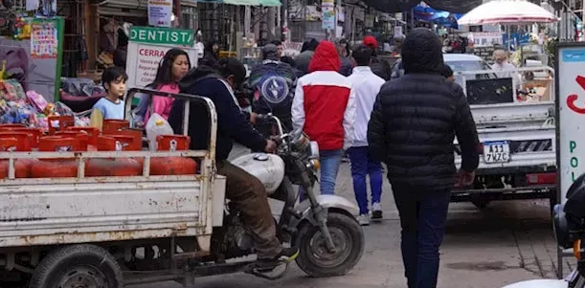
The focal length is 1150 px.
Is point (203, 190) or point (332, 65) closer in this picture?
point (203, 190)

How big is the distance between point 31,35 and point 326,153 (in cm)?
480

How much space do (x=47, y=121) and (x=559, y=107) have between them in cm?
560

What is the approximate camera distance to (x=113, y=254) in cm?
808

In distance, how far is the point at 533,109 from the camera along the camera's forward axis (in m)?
11.9

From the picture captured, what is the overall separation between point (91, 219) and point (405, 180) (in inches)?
80.9

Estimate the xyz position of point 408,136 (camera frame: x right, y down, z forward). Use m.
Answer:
(0.76, -0.05, 7.52)

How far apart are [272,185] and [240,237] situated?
55 centimetres

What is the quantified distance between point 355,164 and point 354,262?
2.99m

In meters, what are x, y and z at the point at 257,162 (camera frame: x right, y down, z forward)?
(-0.27, 0.14, 8.88)

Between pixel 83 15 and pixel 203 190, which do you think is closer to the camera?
pixel 203 190

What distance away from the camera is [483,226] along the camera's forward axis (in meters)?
12.4

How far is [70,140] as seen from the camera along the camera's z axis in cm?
803

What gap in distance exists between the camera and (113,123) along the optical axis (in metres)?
8.89

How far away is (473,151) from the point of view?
7.56 meters

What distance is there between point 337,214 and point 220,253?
1.19 meters

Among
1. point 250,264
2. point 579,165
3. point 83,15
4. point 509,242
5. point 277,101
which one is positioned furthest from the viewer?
point 83,15

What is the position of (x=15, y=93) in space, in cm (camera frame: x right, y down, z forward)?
(-302, -56, 1293)

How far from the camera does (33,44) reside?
1469 centimetres

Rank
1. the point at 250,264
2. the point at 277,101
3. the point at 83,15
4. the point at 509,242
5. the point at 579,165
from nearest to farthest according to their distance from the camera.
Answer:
the point at 579,165 < the point at 250,264 < the point at 509,242 < the point at 277,101 < the point at 83,15

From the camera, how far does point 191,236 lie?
8.10m

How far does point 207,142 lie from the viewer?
8347 millimetres
